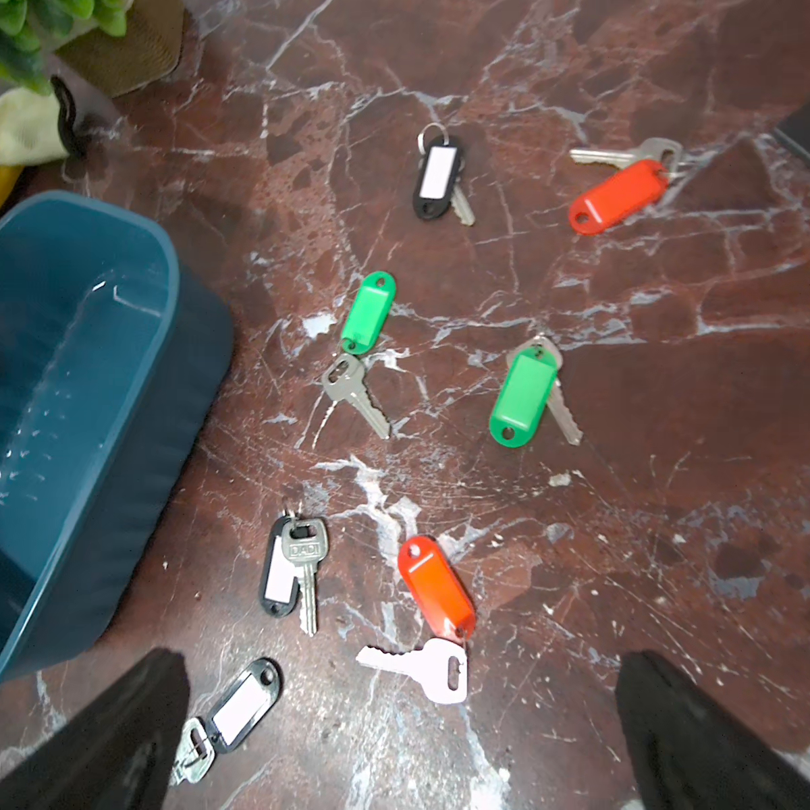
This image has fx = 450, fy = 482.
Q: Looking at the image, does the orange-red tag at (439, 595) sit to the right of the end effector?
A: Yes.
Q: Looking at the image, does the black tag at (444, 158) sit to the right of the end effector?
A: Yes.
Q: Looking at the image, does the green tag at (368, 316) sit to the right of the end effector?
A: No.
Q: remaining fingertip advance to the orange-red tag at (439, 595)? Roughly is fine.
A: Estimated 9 centimeters.
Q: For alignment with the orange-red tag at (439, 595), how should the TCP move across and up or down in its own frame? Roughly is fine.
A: The gripper should go 2 centimeters to the right and 8 centimeters down.
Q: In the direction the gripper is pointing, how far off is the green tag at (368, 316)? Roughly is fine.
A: 19 centimeters more.
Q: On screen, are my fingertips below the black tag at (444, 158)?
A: Yes.
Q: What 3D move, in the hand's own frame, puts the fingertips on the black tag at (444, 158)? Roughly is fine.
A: In the end effector's own frame, reaching the black tag at (444, 158) takes a move of 2 centimeters to the right, 9 centimeters up and 23 centimeters forward.
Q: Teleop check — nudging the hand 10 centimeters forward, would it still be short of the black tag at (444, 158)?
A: Yes.
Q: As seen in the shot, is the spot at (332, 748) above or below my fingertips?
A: The spot at (332, 748) appears below the fingertips in the shot.
